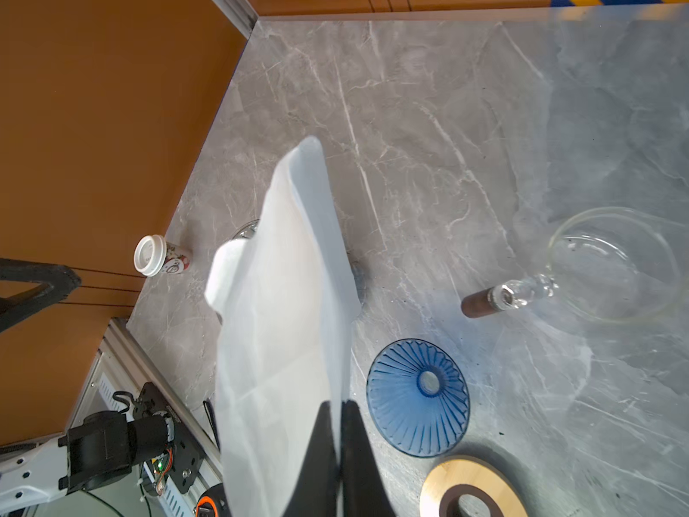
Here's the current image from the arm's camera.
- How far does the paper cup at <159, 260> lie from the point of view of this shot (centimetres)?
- 51.5 cm
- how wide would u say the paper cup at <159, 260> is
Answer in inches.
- 2.5 in
